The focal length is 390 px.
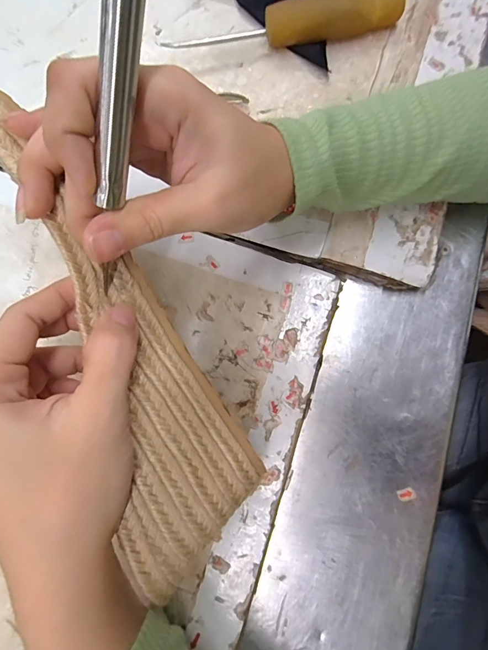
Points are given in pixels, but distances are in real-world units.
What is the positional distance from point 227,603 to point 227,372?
0.398ft

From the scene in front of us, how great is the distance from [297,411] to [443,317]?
0.12 meters

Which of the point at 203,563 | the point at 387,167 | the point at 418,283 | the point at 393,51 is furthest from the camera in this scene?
the point at 393,51

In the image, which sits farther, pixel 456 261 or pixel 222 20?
pixel 222 20

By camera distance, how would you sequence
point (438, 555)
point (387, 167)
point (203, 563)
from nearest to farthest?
point (387, 167), point (203, 563), point (438, 555)

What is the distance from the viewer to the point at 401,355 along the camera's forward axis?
0.832ft

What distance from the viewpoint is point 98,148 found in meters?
0.14

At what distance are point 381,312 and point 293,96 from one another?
174 mm

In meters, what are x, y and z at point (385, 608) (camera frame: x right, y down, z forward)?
(0.081, 0.159, 0.228)

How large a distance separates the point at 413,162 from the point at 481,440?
0.28 m

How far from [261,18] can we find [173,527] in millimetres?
349

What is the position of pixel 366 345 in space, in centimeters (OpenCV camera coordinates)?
(8.3, 1.2, 25.7)

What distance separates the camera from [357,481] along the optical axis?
241 mm

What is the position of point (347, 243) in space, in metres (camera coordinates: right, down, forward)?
(0.071, -0.057, 0.255)

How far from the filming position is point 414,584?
22.9 cm

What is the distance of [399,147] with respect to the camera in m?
0.20

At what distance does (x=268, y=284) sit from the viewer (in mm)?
255

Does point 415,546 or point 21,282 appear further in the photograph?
point 21,282

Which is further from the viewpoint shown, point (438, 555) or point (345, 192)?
point (438, 555)

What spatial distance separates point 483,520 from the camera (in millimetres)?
341

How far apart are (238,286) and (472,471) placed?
0.29 meters

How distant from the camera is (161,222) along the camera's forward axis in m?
0.16

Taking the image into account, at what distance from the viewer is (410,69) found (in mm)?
271
